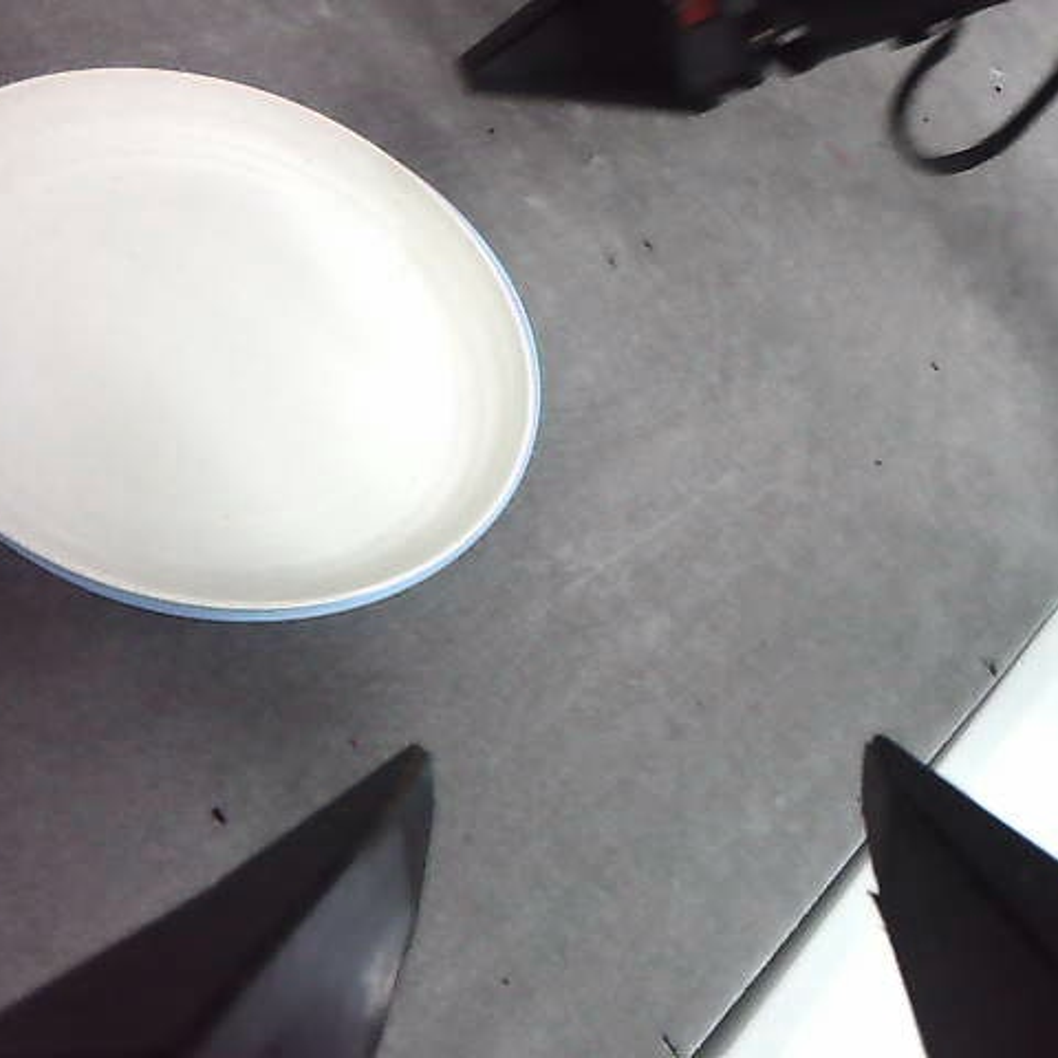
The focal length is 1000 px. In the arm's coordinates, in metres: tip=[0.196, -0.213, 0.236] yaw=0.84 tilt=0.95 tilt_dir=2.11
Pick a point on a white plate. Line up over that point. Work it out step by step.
White plate: pixel (219, 331)
Spot straight below the gripper: (372, 979)
Offset right in the image: about -0.080 m
Offset up in the image: about 0.176 m
Image right, in the arm's axes = (cos(yaw), sin(yaw)) = (cos(0.84), sin(0.84)) = (0.667, 0.745)
Image up, in the arm's axes = (-sin(yaw), cos(yaw)) = (-0.745, 0.667)
Move = offset right * image right + offset up * image up = -0.080 * (0.667, 0.745) + 0.176 * (-0.745, 0.667) = (-0.184, 0.058) m
New position = tip + move = (0.196, -0.213) + (-0.184, 0.058) = (0.012, -0.155) m
Distance to move = sqrt((-0.184)^2 + 0.058^2) = 0.193 m
Lined up to begin with (within 0.02 m)? 0.193 >= 0.02, so no
